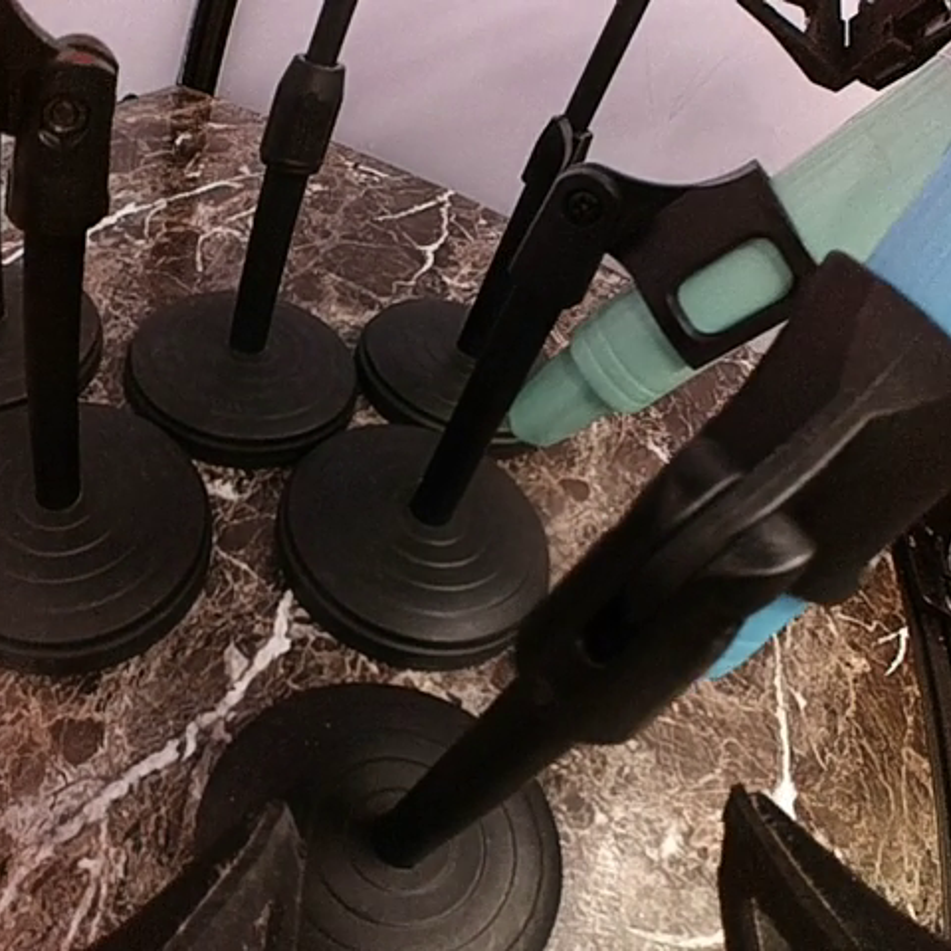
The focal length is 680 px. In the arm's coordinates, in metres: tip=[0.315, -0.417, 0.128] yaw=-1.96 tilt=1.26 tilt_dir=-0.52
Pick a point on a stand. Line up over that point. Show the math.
Stand: pixel (248, 381)
Going straight down, the gripper lands at: (375, 923)
Error right in the image ~ -0.079 m
Error up in the image ~ 0.197 m
Image right, in the arm's axes = (cos(yaw), sin(yaw)) = (cos(-1.96), sin(-1.96)) = (-0.379, -0.925)
Image up, in the arm's axes = (-sin(yaw), cos(yaw)) = (0.925, -0.379)
Move = error right * image right + error up * image up = -0.079 * (-0.379, -0.925) + 0.197 * (0.925, -0.379) = (0.212, -0.002) m
Target = tip + move = (0.315, -0.417) + (0.212, -0.002) = (0.527, -0.419) m
Length of the move = sqrt(0.212**2 + (-0.002)**2) = 0.212 m
Already lined up (within 0.02 m)? 0.212 >= 0.02, so no
